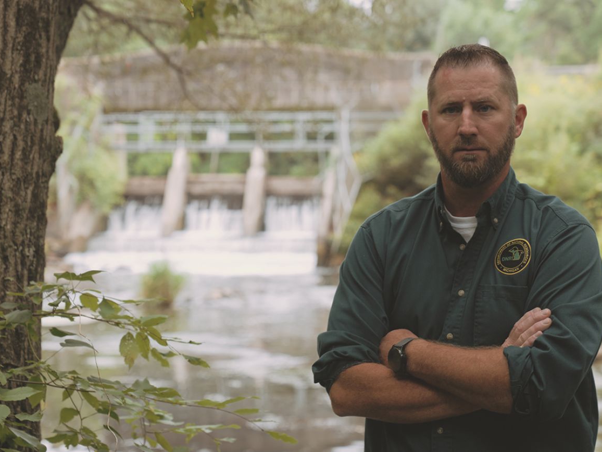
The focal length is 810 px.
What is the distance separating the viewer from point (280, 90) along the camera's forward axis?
68.1ft

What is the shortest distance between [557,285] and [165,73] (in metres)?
5.47

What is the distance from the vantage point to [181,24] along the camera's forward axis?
5444 millimetres

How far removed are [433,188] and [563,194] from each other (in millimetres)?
14832

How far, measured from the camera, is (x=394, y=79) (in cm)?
2322

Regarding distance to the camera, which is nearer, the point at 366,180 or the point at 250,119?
the point at 250,119

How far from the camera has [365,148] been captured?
753 inches

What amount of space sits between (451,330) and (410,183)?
16525 millimetres

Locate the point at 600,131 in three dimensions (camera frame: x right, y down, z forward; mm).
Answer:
(6899, -2170, 18459)

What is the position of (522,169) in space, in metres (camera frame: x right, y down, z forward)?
(4.56, -1.16, 16.52)

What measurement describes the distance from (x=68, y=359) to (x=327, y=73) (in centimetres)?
1399

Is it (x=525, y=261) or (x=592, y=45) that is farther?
(x=592, y=45)

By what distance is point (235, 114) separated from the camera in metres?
7.00

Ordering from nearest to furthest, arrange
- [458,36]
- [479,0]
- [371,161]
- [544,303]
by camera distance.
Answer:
1. [544,303]
2. [371,161]
3. [458,36]
4. [479,0]

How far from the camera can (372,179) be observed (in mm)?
18433

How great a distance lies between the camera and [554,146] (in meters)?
16.2

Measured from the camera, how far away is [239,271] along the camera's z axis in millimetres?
16830

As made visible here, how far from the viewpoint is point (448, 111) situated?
77.6 inches

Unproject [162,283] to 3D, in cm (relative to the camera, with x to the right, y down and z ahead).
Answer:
(-216, 90, 1259)

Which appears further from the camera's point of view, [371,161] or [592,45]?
[592,45]

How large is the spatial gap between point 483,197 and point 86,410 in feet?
17.8

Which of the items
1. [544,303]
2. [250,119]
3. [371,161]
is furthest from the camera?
[371,161]

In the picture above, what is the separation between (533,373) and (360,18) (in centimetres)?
602
